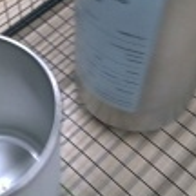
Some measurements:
**Question:** Estimate depth: pixel x=62, y=10. Answer in a sentence.
**Answer:** It's about 33.5 centimetres away.

**Question:** Estimate depth: pixel x=187, y=10. Answer in a sentence.
**Answer:** Its depth is about 17.6 centimetres.

**Question:** Let me check the distance from pixel x=187, y=10 to pixel x=120, y=142. Answer in a sentence.
**Answer:** It comes to 12.3 centimetres.

**Question:** As seen in the photo, which lies farther from the camera: pixel x=194, y=60 or pixel x=100, y=153? Answer in a sentence.
**Answer:** Pixel x=100, y=153 is more distant.

**Question:** What depth does the camera see pixel x=120, y=142 at? Tell me briefly.
**Answer:** Somewhere near 27.5 centimetres.

